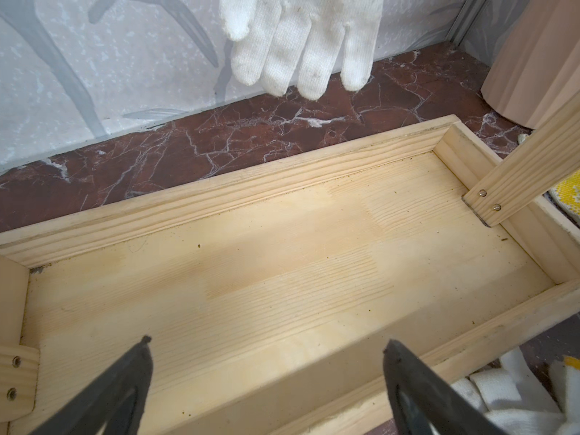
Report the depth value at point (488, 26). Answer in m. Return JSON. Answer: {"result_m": 0.573}
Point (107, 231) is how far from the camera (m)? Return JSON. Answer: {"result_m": 0.236}
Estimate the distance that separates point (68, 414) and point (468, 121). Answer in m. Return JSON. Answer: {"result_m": 0.573}
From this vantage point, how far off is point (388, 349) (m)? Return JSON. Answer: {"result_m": 0.097}
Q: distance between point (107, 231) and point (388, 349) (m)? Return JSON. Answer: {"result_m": 0.269}
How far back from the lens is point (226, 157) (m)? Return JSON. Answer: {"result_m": 0.347}
